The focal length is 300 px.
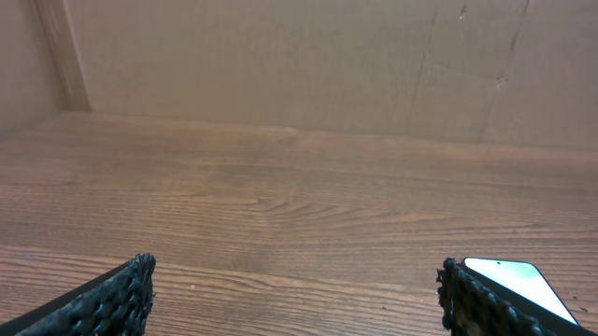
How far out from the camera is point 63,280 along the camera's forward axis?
0.933 feet

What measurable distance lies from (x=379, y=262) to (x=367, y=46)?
1.253 feet

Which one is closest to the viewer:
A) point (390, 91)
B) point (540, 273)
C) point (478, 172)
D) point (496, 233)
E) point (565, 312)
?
point (565, 312)

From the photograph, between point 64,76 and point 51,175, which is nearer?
point 51,175

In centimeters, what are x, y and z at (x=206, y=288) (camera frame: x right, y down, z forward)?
(-8.8, 11.3, 28.3)

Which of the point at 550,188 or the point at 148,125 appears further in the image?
the point at 148,125

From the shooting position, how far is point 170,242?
0.332 metres

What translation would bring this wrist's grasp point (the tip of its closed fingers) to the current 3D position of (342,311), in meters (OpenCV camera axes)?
(0.039, 0.093, 0.173)

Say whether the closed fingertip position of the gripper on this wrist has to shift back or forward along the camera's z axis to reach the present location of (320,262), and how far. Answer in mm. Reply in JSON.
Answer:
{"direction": "forward", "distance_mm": 220}

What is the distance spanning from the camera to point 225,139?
0.557m

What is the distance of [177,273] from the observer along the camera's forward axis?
297 mm

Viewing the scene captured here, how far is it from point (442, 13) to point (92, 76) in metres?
0.666

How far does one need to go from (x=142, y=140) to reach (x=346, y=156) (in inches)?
14.35

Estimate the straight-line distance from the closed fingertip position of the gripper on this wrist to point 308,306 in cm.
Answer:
19.8

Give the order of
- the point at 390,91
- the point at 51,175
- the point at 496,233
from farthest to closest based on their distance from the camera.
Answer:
1. the point at 390,91
2. the point at 51,175
3. the point at 496,233

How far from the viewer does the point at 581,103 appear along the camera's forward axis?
0.554 m

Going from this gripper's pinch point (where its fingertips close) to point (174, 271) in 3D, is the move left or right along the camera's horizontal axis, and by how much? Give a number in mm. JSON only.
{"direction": "left", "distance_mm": 123}

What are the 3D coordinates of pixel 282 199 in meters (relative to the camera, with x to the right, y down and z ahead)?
(-0.023, 0.041, 0.407)

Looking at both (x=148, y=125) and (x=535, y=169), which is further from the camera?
(x=148, y=125)

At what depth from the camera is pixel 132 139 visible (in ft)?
1.783

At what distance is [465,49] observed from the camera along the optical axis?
20.57 inches

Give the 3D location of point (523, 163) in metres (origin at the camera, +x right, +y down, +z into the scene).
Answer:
(0.386, -0.008, 0.519)

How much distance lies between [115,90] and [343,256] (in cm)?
57.3

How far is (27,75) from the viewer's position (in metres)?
0.578

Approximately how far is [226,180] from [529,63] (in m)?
0.554

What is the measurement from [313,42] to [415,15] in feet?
0.573

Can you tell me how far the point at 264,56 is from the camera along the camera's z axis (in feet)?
1.824
